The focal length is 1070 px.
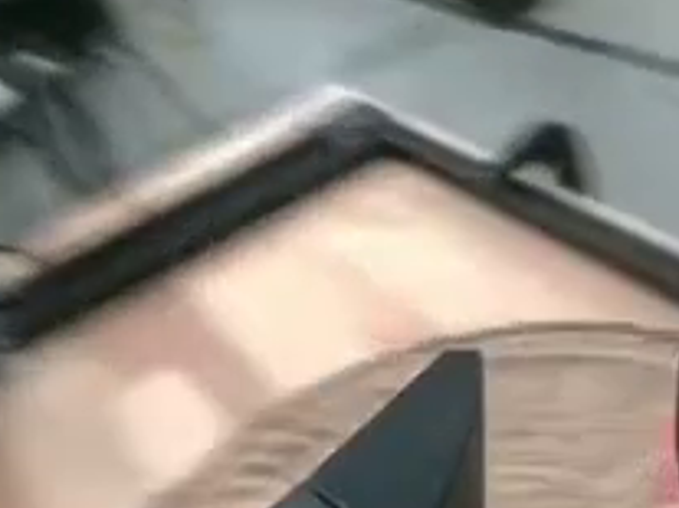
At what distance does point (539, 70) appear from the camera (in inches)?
125.49

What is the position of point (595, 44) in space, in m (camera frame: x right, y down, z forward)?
(0.810, -0.661, 3.264)

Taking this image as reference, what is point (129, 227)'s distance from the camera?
2.701 ft

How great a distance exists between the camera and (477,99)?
3.117m

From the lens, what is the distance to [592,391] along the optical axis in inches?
20.63

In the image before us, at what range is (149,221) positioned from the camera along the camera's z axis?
82.4 cm

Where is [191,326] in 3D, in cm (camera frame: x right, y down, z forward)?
(-9.1, 4.6, 70.6)

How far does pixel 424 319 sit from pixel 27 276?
0.321 metres

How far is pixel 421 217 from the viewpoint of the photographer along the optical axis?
0.733 m

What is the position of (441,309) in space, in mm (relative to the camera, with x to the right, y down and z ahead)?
(62, 33, 633)

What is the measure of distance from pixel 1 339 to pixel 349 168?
0.900 feet

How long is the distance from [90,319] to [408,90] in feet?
8.701

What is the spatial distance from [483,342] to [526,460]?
0.100m

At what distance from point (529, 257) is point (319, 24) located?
11.451 feet

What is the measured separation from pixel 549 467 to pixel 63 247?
46.1cm

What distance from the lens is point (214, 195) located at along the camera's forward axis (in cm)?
83.1

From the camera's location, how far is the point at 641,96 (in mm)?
2855

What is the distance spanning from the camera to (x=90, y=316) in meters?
0.761
